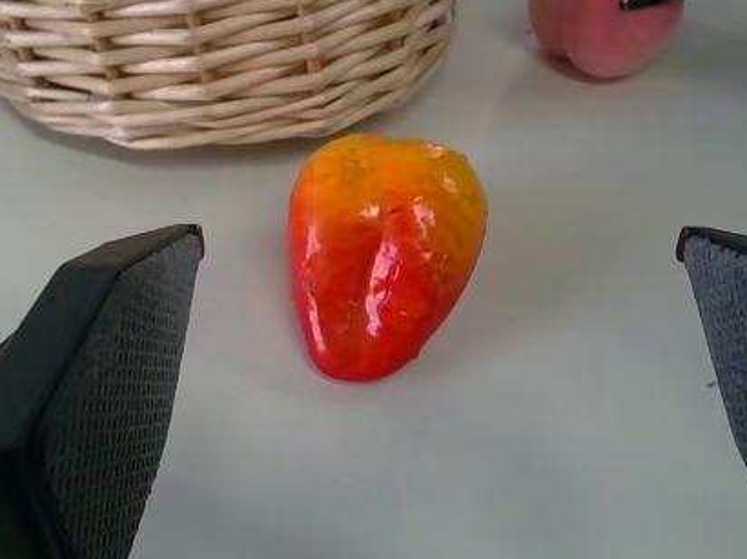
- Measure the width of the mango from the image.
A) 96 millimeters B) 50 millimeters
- B
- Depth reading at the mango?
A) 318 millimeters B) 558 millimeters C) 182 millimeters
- C
